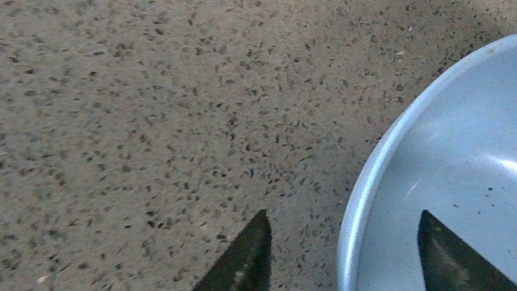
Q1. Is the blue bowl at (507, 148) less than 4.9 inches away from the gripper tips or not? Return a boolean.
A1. true

